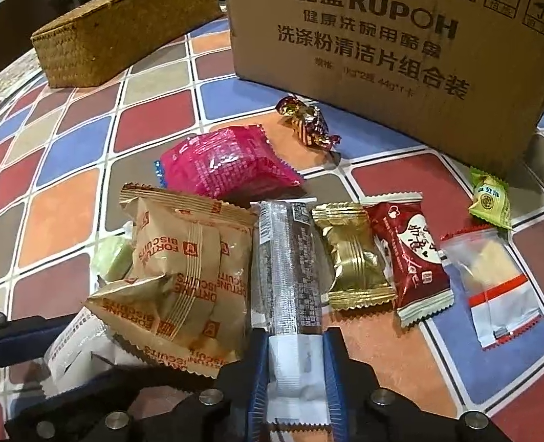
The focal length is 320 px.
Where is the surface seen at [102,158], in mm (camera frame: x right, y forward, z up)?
(-130, 214, 50)

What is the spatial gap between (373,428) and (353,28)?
7.90 inches

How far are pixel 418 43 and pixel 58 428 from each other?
0.243 metres

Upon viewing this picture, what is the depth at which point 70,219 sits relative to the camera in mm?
180

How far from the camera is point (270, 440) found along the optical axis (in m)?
0.100

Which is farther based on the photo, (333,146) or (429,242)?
(333,146)

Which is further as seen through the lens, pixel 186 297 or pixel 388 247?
pixel 388 247

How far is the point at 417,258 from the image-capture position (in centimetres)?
12.4

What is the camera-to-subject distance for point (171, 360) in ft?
0.323

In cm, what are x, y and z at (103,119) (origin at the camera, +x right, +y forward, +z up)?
(-15.7, 25.3, 9.7)

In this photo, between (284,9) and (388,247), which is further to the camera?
(284,9)

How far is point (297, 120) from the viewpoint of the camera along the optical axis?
0.199m

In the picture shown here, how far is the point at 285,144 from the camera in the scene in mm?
202

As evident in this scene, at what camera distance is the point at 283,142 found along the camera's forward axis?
0.667ft

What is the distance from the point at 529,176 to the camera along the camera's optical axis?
6.99 inches

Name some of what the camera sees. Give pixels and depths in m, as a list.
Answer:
- woven basket (127,33): 0.302 m
- long silver-and-dark bar (287,268): 0.129 m
- pink packet (224,163): 0.155 m
- gold biscuit bags (183,268): 0.107 m
- cardboard box (393,33): 0.151 m

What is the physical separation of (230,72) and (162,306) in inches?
9.63
